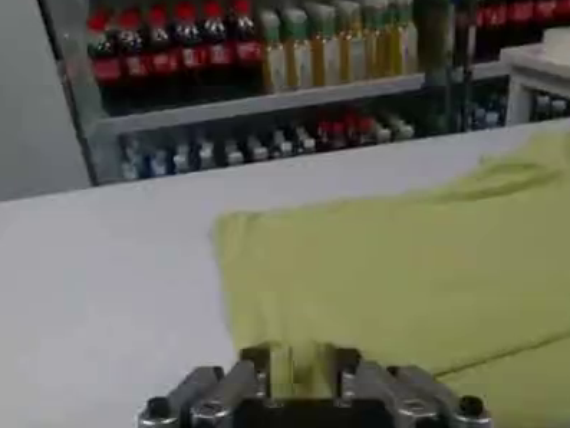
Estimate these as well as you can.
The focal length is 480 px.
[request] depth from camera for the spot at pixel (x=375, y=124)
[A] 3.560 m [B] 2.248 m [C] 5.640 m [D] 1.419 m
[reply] D
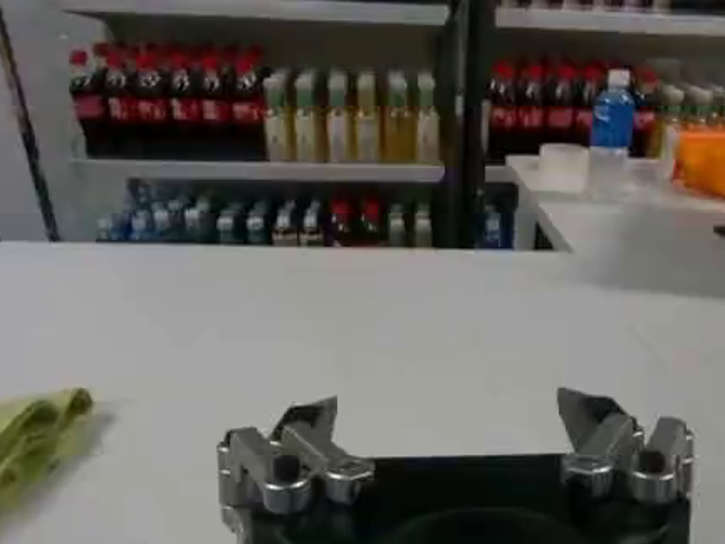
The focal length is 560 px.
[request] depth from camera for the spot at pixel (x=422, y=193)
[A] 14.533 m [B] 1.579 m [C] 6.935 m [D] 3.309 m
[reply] B
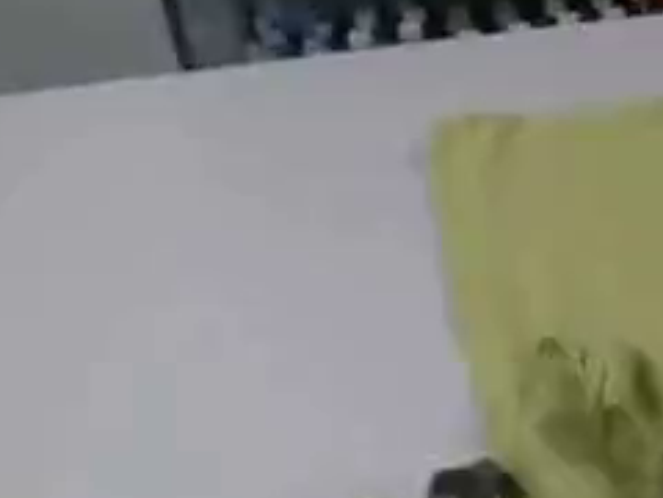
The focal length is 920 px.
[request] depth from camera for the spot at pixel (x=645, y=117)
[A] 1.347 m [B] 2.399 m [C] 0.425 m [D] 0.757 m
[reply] C
